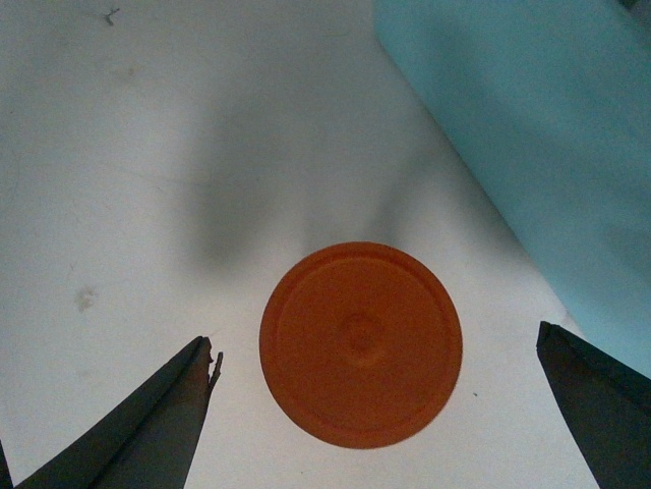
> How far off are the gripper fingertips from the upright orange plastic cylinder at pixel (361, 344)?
roughly 0.007 m
